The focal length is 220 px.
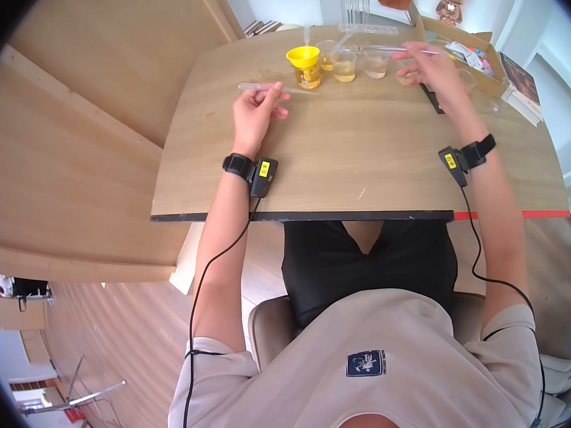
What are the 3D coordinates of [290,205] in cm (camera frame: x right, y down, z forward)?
(0.9, -1.5, 39.1)

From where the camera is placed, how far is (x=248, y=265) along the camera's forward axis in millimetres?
1140

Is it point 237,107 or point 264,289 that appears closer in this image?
point 237,107

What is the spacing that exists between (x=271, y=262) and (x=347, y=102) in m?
0.918

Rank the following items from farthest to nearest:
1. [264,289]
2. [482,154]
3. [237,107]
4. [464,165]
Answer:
[264,289]
[237,107]
[464,165]
[482,154]

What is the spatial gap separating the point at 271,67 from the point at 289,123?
199mm

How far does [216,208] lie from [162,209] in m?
0.201

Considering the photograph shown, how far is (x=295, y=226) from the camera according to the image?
0.615m

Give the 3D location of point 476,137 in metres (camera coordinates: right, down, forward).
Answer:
(0.279, -0.116, 0.218)

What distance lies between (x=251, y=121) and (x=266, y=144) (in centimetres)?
8.2

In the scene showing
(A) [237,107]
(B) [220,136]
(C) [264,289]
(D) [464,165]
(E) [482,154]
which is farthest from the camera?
(C) [264,289]

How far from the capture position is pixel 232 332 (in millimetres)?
292

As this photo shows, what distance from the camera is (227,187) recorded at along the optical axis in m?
0.359

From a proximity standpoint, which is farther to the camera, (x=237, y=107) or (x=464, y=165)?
(x=237, y=107)

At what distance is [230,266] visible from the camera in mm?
342

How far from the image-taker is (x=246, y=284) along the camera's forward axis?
1.122m

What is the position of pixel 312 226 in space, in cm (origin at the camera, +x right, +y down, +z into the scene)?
(7.3, 3.3, 59.7)

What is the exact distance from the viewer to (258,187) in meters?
0.374

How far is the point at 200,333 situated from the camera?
26.7cm

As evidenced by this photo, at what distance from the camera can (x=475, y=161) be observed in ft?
0.755

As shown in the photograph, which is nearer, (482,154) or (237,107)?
(482,154)

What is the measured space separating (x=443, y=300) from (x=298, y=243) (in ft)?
1.424

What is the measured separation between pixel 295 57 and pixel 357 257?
19.44 inches
